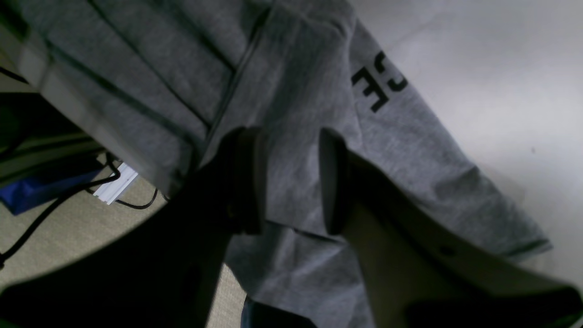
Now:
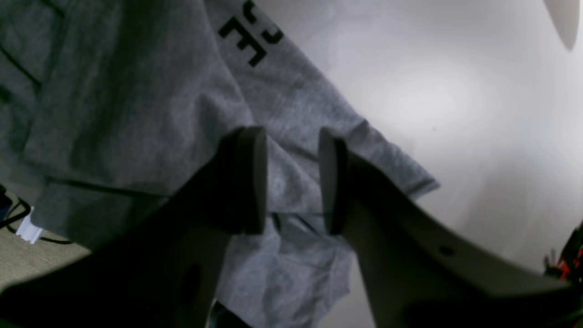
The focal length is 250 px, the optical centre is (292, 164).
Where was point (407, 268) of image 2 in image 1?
on the gripper
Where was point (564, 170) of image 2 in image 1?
out of view
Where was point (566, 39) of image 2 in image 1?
out of view
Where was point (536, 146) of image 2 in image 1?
out of view
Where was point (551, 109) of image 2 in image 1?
out of view
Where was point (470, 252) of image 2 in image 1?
on the gripper
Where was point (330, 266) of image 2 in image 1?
hidden
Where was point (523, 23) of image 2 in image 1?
out of view
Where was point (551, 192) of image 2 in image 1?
out of view
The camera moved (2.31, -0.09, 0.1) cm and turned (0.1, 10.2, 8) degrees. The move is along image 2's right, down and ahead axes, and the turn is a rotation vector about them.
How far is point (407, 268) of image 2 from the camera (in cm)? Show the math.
Same point in image 1: it moves with the camera, so can't triangulate
Depth by eye: about 5.9 cm
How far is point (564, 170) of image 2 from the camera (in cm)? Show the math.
Same point in image 1: out of view, so can't triangulate
Depth by eye: about 43.5 cm
